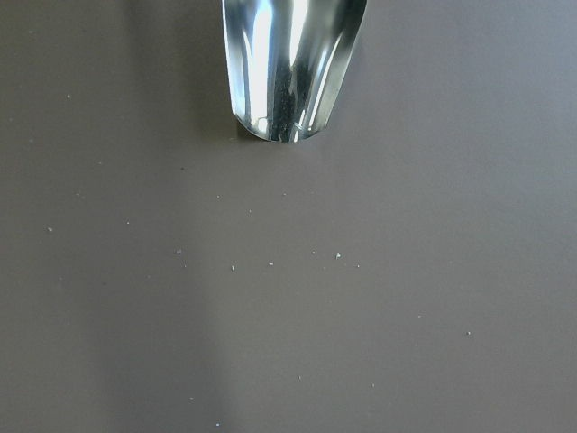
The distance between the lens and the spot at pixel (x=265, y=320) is 323 mm.
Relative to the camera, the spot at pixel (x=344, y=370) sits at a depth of 328 mm.
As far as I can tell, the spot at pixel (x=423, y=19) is 320 mm from the camera.
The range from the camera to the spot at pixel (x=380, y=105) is 321 mm.
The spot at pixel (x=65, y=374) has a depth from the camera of 315 mm.
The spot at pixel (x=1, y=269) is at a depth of 309 mm.
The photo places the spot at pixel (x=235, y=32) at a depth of 284 mm.
